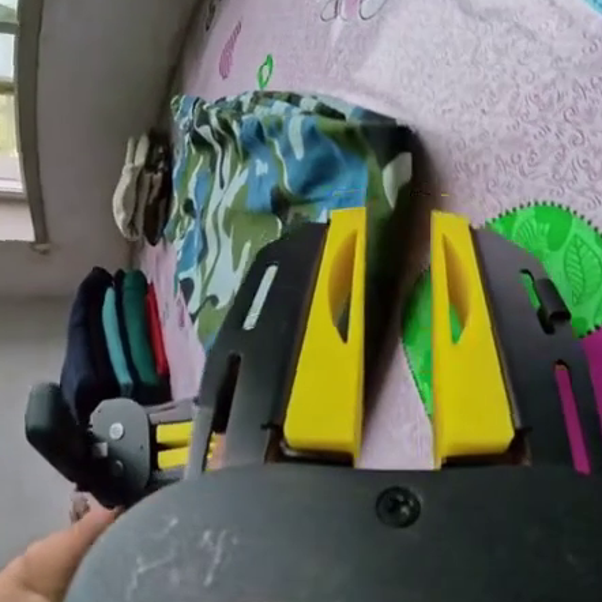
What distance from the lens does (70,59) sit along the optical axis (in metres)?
0.850

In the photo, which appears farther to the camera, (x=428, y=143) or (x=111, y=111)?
(x=111, y=111)

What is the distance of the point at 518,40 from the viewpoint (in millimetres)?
132

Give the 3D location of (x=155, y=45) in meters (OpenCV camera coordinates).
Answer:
(-0.450, -0.667, 0.890)

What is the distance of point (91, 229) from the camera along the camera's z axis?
1.581 m

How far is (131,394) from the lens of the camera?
3.261ft

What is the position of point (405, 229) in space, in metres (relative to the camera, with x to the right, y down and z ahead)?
(0.062, -0.042, 0.218)

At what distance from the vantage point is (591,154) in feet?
0.376

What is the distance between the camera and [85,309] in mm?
1039

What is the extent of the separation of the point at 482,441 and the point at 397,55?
238 mm

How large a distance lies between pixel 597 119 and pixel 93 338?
1.154 m

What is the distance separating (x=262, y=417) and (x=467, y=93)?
0.606 feet

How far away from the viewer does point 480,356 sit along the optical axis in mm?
72

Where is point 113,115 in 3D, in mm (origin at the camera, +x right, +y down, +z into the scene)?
(-632, -542, 1077)

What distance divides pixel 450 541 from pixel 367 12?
0.312 m

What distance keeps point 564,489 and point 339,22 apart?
340 millimetres

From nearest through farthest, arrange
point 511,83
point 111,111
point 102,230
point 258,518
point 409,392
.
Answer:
point 258,518, point 511,83, point 409,392, point 111,111, point 102,230

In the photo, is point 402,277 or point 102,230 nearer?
point 402,277

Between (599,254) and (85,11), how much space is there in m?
1.161

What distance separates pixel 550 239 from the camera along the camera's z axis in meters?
0.138

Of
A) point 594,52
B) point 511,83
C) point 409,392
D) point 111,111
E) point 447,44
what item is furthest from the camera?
point 111,111

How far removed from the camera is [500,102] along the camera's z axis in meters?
0.149
